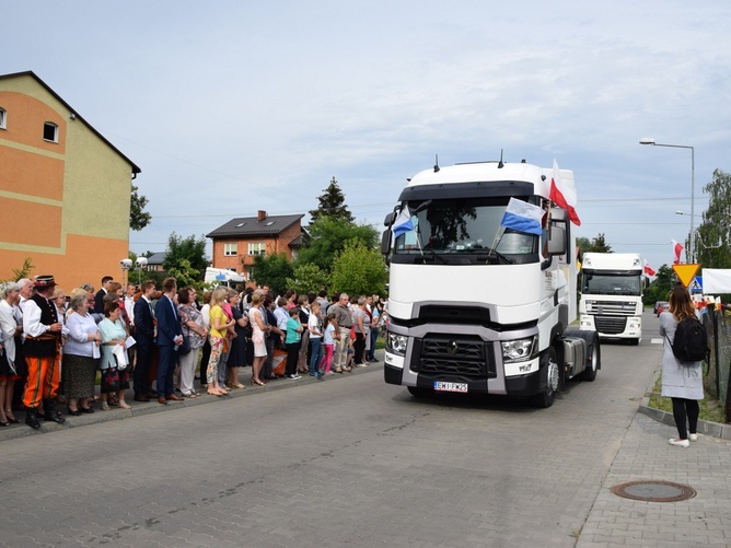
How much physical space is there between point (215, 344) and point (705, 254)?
182 feet

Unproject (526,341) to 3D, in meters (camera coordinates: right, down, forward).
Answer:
(2.46, 1.03, 10.41)

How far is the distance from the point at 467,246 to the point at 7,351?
22.2 feet

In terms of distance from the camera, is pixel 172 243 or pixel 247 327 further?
pixel 172 243

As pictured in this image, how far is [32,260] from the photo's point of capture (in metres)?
31.8

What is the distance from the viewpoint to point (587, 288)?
27971mm

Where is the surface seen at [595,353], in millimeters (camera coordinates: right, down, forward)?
(5324, 1846, 15787)

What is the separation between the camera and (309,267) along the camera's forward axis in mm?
60892

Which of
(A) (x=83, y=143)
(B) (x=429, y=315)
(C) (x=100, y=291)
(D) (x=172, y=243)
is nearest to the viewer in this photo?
(B) (x=429, y=315)

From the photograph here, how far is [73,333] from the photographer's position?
32.3ft

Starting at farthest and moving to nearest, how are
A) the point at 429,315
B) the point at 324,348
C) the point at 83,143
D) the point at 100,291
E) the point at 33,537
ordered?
the point at 83,143, the point at 324,348, the point at 100,291, the point at 429,315, the point at 33,537

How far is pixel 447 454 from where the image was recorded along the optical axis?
26.6 ft

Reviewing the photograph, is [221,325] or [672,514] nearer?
[672,514]

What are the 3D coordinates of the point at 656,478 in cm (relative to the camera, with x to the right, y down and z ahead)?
(306, 216, 720)

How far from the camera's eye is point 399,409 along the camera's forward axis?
11358mm

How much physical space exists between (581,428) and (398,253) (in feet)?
12.9

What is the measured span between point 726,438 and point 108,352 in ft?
29.1

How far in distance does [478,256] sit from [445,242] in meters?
0.65

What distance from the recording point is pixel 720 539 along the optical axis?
528 centimetres

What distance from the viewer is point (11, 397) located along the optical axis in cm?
942

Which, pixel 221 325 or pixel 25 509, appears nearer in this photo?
pixel 25 509

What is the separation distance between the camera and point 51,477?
6920 mm

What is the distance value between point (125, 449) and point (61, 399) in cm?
360
